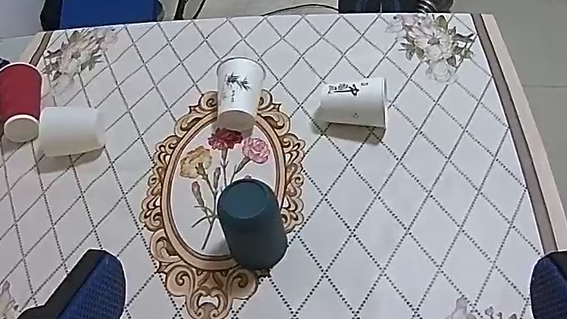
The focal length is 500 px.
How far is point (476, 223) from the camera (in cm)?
60.0
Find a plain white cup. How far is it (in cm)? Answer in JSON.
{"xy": [70, 129], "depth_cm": 64.6}
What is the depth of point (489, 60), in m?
0.799
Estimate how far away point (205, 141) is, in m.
0.701
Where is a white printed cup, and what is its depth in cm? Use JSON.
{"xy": [239, 93], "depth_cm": 68.2}
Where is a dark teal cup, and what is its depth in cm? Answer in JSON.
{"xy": [251, 222], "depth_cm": 50.1}
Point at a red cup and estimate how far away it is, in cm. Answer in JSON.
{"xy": [18, 101], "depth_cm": 67.7}
